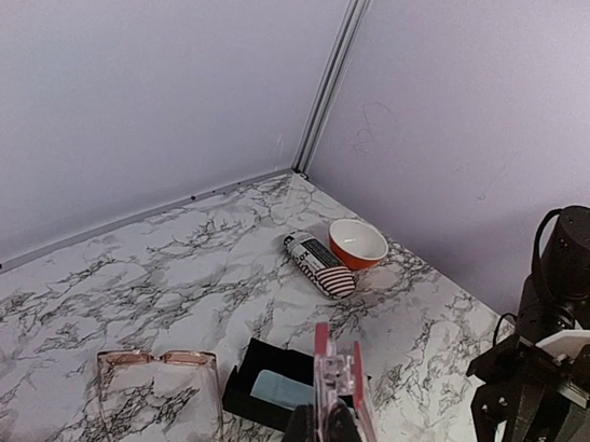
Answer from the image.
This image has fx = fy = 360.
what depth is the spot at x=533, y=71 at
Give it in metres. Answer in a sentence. The spot at x=533, y=71 is at a depth of 0.57 m.
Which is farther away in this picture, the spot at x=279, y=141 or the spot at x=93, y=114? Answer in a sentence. Between the spot at x=279, y=141 and the spot at x=93, y=114, the object deeper in the scene is the spot at x=279, y=141.
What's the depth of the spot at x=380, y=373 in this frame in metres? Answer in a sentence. The spot at x=380, y=373 appears at a camera distance of 0.50 m.
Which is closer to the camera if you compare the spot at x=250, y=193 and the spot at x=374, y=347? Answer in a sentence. In the comparison between the spot at x=250, y=193 and the spot at x=374, y=347, the closer to the camera is the spot at x=374, y=347.
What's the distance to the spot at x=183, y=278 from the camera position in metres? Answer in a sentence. The depth of the spot at x=183, y=278 is 0.55 m.
